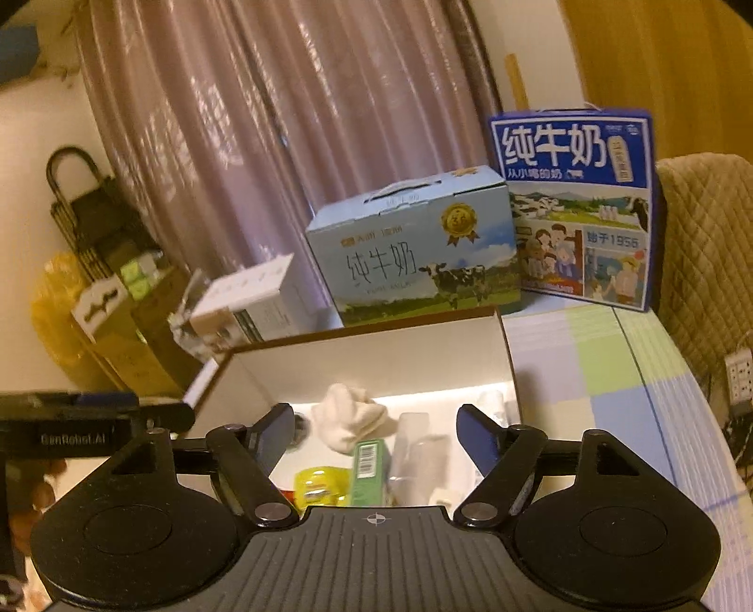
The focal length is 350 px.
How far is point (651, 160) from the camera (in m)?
0.286
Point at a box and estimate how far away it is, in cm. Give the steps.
Location: (427, 245)
Endpoints: (318, 263), (513, 236)
Size in pixels = √((513 − 318)² + (263 − 236)²) = 197 px
True size ≈ 27.0 cm
Depth = focal length × true size ÷ size in pixels = 350 × 27.0 ÷ 197 = 48.0 cm
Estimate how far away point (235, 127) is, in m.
1.252
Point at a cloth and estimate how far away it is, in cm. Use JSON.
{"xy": [346, 415], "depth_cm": 38.3}
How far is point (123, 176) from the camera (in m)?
1.469
